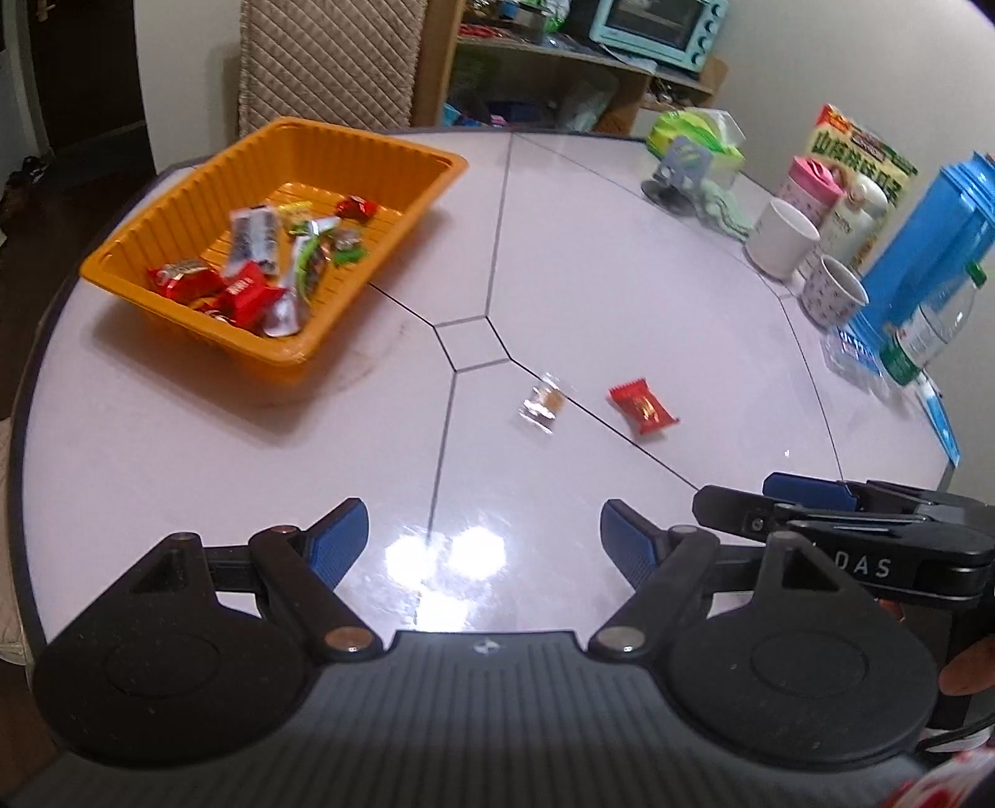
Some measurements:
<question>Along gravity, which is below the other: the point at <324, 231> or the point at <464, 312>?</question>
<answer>The point at <464, 312>.</answer>
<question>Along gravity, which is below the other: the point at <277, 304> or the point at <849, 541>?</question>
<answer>The point at <277, 304>.</answer>
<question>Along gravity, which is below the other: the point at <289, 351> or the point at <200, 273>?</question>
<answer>The point at <200, 273>.</answer>
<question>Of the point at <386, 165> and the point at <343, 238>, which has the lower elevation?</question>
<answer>The point at <343, 238>.</answer>
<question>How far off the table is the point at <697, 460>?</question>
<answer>Approximately 0.0 cm.</answer>
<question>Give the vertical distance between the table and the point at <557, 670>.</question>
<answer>Approximately 19.8 cm.</answer>
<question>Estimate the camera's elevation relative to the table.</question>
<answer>Approximately 26.1 cm.</answer>
